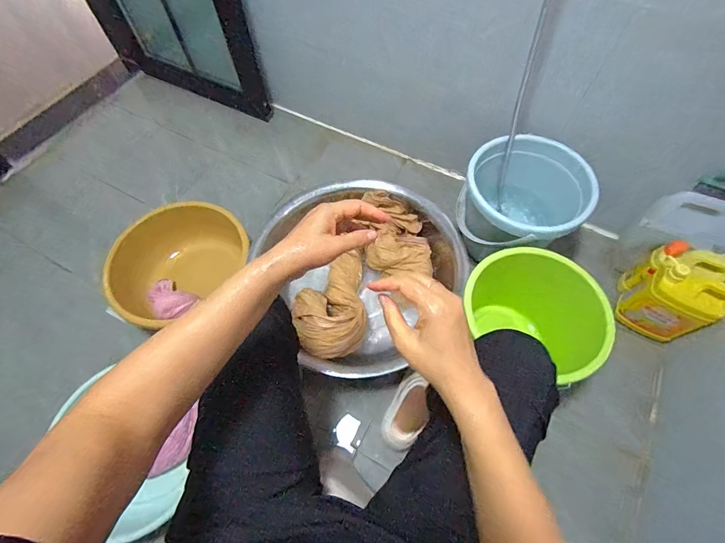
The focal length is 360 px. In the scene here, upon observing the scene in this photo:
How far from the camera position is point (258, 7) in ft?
3.27

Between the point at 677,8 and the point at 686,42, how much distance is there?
6.5 cm

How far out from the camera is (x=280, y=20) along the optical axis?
3.349 feet

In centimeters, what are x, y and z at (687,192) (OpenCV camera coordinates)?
(73.5, -17.8, 82.4)

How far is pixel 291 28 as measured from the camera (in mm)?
1028

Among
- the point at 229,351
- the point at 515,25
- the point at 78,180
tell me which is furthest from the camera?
the point at 78,180

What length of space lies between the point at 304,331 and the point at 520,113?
737 mm

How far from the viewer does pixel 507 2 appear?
74.2 cm

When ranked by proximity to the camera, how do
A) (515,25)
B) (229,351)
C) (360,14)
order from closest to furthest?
(229,351) < (515,25) < (360,14)

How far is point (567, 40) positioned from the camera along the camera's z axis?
75.7 cm

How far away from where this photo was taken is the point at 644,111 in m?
0.80

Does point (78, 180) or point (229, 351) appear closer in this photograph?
point (229, 351)

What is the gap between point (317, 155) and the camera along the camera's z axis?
45.59 inches

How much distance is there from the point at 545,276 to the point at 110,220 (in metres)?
1.21

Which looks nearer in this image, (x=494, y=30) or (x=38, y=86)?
(x=494, y=30)

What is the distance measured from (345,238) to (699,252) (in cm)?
84.5

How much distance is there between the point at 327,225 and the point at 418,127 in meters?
0.86

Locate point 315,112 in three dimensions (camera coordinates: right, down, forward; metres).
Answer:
(-0.159, -0.535, 1.224)

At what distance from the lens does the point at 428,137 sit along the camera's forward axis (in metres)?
1.14

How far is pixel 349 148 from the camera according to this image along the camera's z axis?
46.01 inches

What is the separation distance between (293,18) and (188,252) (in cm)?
70.6

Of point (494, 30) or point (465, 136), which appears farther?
point (465, 136)

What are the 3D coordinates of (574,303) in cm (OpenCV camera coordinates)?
(44.6, 6.8, 76.8)
